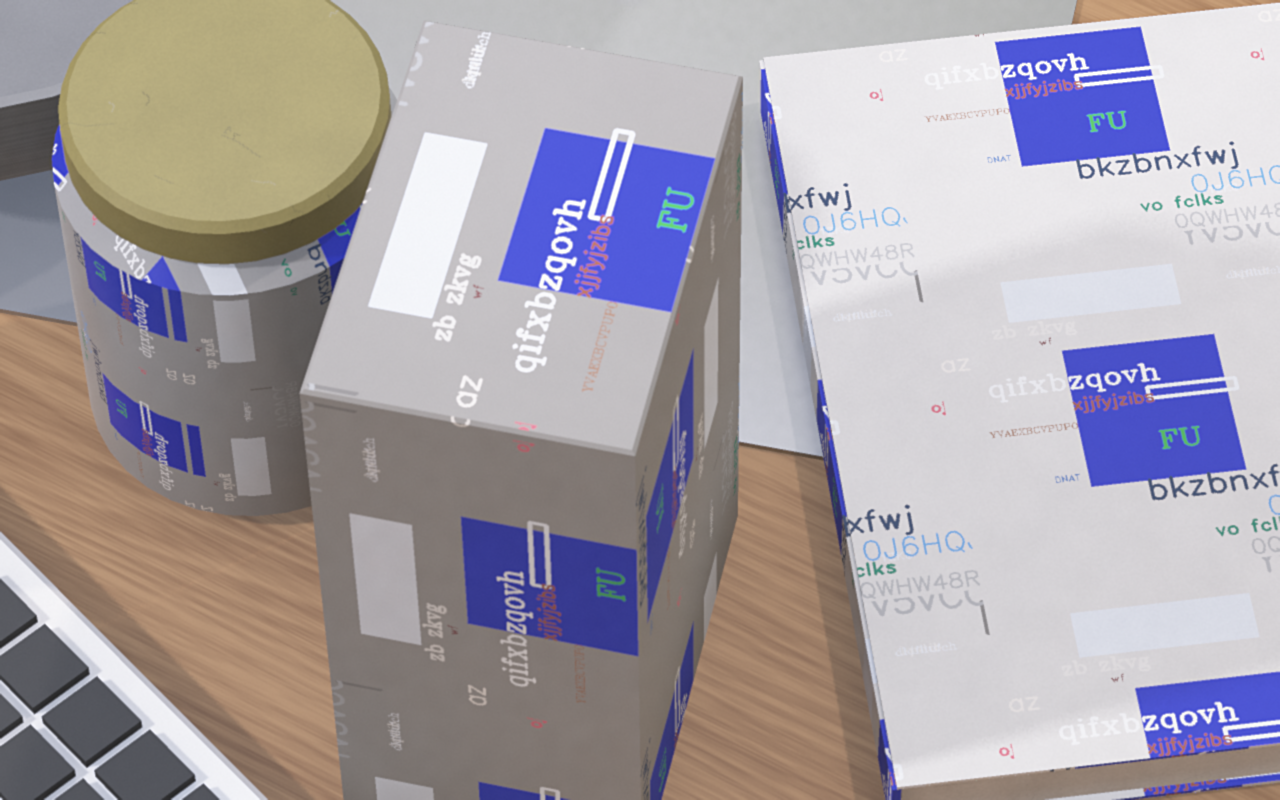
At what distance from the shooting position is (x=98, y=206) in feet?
3.724

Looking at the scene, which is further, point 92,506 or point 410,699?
point 92,506

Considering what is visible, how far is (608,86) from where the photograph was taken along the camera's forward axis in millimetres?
1079

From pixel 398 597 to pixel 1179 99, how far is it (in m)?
0.276

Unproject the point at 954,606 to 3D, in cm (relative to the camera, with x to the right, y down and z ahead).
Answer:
(7.1, 4.7, 117.8)

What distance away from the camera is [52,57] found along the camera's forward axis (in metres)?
1.290

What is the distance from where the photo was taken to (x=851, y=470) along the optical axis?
3.936 feet

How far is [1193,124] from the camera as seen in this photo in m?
1.258

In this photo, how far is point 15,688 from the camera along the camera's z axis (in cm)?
116.8

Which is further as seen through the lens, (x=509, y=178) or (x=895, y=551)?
(x=895, y=551)

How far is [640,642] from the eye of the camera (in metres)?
1.085

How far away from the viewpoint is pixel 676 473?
3.584ft

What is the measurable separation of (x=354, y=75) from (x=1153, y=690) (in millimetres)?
226

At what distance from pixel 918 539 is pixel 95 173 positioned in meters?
0.208

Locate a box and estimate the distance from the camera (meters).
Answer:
[529,422], 1.030 meters

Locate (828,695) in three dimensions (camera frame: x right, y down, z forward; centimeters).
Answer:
(4.3, 6.8, 118.7)

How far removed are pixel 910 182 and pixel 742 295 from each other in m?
0.049

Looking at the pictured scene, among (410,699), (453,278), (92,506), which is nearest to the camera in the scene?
(453,278)
